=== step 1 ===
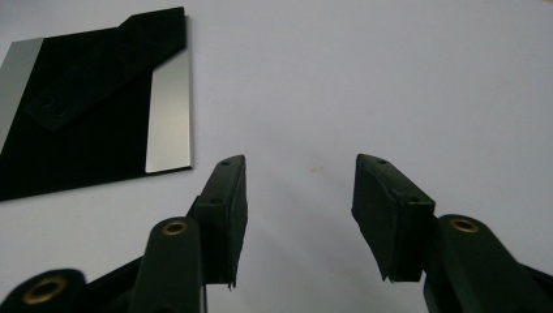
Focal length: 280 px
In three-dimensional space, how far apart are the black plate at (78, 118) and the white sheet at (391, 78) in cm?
23.4
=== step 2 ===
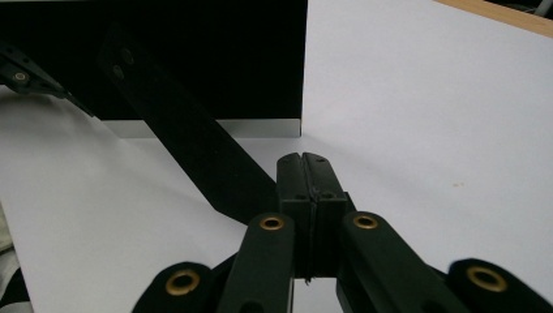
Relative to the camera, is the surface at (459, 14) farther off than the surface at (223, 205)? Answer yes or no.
yes
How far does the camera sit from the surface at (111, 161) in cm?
22.8
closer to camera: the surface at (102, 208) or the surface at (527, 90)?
surface at (102, 208)
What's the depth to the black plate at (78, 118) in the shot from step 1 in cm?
20.7
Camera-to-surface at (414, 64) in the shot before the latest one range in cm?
22.0
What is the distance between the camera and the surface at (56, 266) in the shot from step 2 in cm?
17.8
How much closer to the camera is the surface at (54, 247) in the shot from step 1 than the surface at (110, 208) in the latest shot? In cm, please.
3.9
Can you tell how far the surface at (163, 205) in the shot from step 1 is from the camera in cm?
17.3
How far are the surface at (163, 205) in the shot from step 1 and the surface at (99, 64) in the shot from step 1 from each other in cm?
14.0
